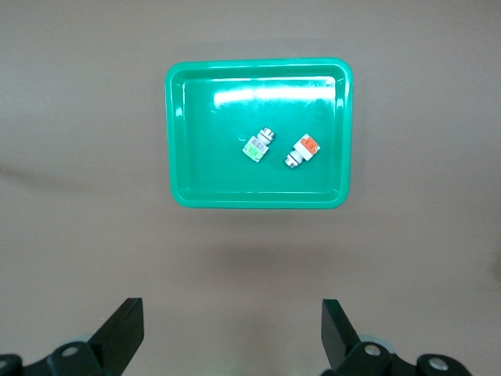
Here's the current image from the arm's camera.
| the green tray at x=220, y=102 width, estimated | 0.327 meters |
